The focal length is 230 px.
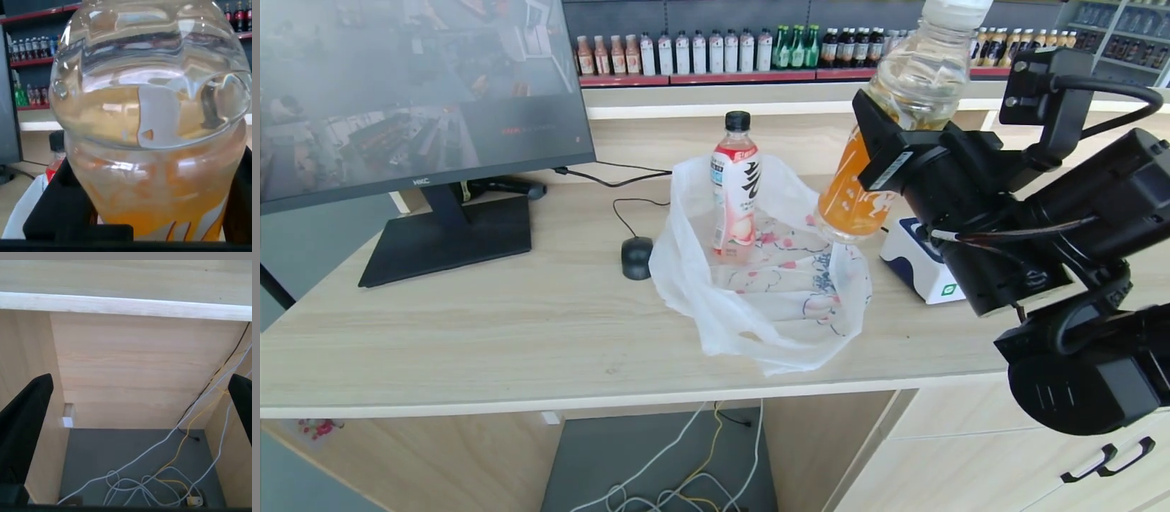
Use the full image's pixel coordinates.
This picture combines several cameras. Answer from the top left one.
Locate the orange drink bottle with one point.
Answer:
(153, 140)

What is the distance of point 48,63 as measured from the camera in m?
1.95

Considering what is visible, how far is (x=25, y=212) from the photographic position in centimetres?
30.7

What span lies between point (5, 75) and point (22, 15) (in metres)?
1.66

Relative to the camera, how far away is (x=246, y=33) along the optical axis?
1.58 m

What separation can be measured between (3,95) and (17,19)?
169.1 centimetres

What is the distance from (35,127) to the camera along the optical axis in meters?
0.49

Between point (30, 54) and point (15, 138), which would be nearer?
point (15, 138)

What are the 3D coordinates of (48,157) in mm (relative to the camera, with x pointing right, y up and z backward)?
(-205, -85, -629)

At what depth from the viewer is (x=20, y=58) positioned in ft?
6.26

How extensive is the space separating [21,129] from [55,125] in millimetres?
83

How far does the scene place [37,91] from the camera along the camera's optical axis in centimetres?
190.8

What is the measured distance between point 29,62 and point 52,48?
0.21 m

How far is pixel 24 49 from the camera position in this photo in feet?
6.21

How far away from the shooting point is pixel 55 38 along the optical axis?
6.197 ft

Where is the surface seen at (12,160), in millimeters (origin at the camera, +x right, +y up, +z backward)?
(-233, -72, -491)

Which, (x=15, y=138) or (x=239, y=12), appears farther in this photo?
(x=239, y=12)

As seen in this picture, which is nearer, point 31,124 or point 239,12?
point 31,124
